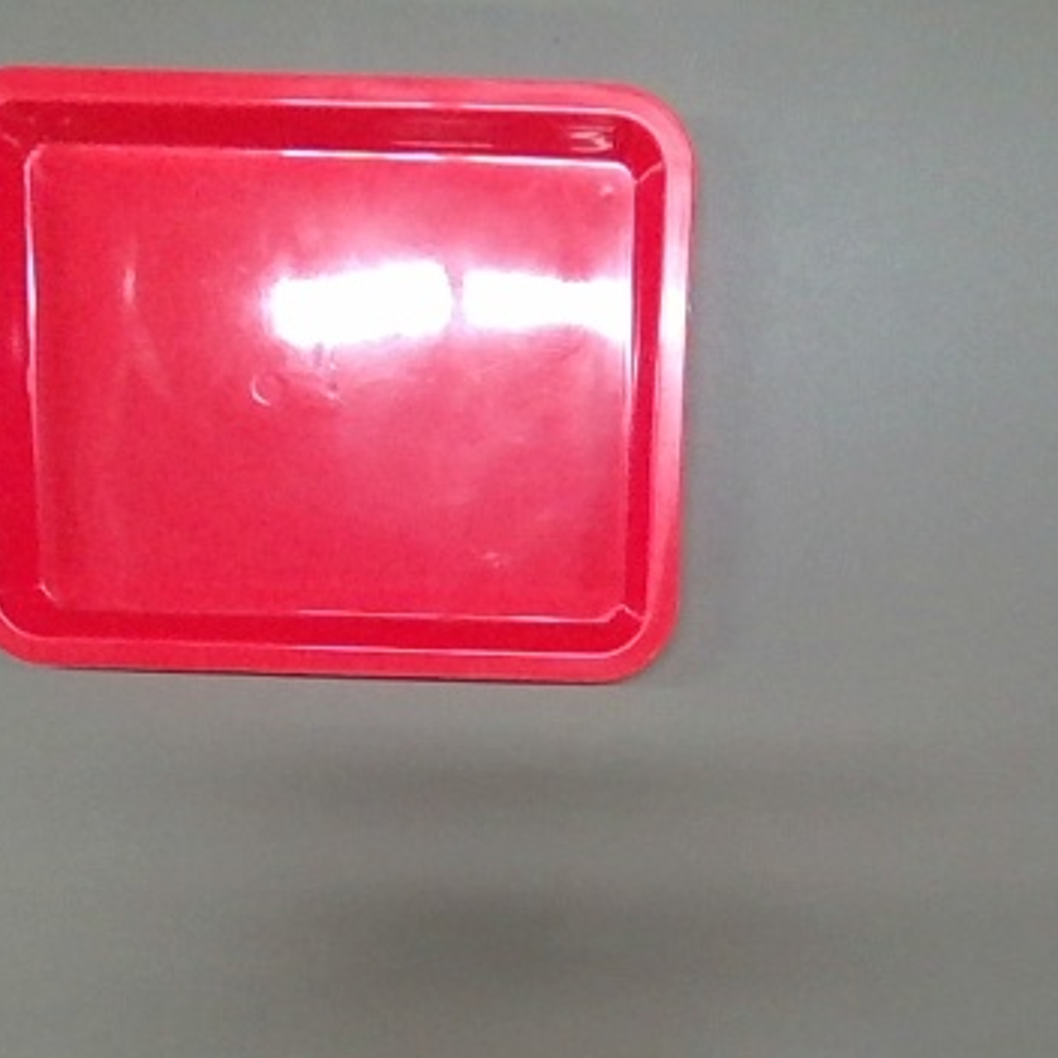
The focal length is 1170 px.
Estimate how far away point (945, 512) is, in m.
0.564
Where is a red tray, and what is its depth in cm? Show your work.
Location: (320, 371)
Edges: (304, 673), (322, 75)
Size in pixels = √((322 - 304)² + (673 - 75)²) = 598 px
Physical size ≈ 26.4 cm
Depth = focal length · physical size / size in pixels = 1170 · 26.4 / 598 = 51.7 cm
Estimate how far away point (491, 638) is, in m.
0.562
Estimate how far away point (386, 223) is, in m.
0.541
